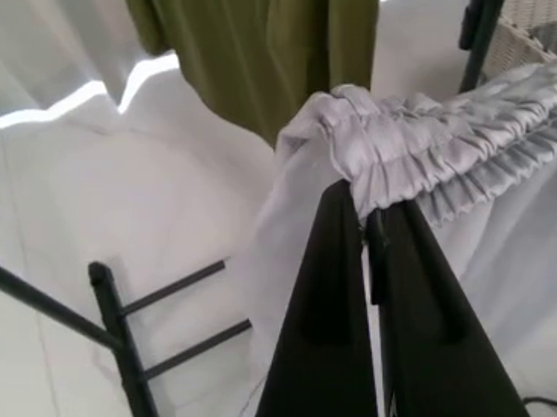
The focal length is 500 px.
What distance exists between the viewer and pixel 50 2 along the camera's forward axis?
1078 mm

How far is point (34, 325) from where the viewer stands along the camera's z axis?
1047 mm

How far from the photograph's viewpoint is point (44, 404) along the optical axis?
97.1cm

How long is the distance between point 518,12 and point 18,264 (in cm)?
114.3

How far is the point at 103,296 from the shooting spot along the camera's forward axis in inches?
40.64

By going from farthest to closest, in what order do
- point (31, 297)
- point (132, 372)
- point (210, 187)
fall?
point (210, 187), point (132, 372), point (31, 297)

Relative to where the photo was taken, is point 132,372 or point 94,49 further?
point 94,49

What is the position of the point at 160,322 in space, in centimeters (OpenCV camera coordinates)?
(-23.8, 23.0, 102.2)

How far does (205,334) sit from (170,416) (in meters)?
0.16

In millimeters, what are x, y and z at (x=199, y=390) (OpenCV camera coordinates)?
(-148, 345, 948)

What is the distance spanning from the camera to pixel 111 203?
116.9 centimetres

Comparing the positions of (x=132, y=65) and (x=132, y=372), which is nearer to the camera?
(x=132, y=372)

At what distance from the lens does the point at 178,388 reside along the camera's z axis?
0.96 metres

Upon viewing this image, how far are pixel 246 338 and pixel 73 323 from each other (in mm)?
322

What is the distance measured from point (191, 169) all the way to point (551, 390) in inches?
34.61

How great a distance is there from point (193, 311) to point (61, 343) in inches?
10.62

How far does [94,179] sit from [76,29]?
34.3 cm

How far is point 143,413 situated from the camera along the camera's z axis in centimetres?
91.2

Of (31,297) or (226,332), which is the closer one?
(31,297)

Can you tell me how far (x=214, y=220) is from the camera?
3.654ft

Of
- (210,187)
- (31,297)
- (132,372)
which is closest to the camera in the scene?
(31,297)

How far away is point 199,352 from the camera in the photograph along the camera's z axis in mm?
981

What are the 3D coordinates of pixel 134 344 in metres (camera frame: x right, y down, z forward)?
(-0.285, 0.271, 1.005)
